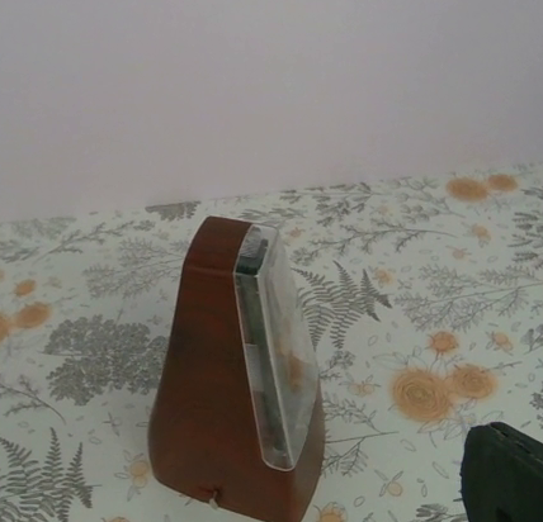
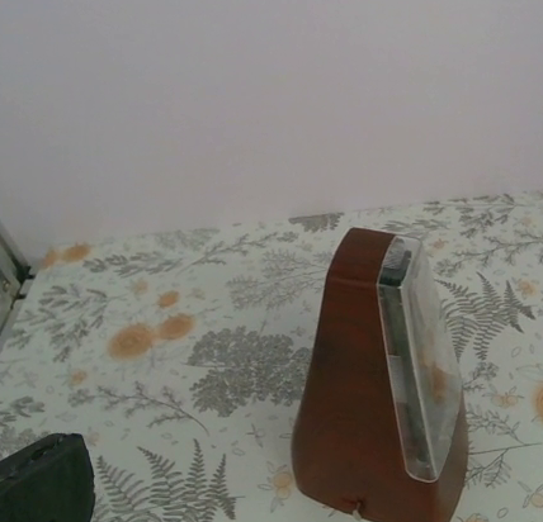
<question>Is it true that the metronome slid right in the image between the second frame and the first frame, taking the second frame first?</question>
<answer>no</answer>
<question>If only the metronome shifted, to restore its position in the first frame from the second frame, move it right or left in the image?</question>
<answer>left</answer>
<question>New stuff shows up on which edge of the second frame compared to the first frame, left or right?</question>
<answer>left</answer>
